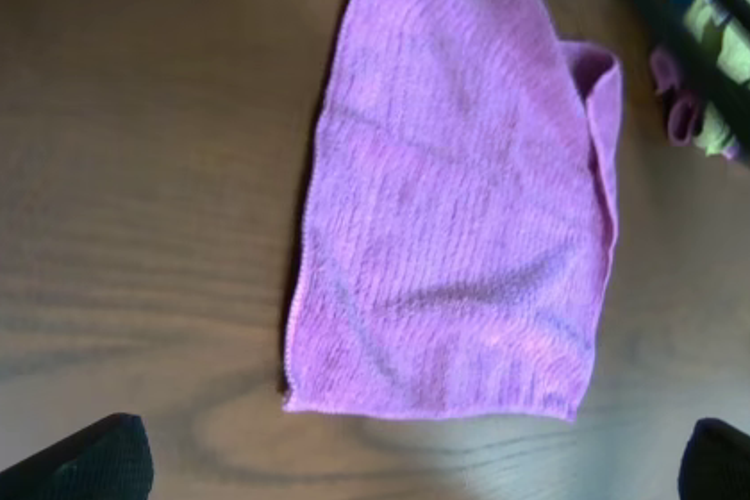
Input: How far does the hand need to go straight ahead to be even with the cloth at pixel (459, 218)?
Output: 25.5 cm or so.
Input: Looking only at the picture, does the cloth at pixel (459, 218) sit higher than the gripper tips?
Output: Yes.
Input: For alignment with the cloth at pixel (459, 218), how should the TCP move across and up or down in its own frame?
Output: Move the gripper 3.1 cm to the right and 7.2 cm down.
